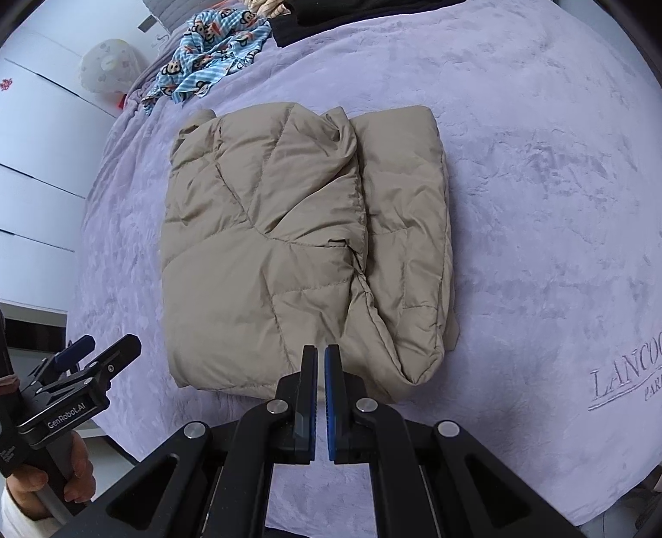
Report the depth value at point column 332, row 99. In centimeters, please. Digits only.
33.7
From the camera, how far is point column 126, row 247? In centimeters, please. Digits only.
44.7
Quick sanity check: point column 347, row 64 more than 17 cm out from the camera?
yes
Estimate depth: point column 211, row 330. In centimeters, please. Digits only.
16.9
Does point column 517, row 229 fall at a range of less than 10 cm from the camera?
no
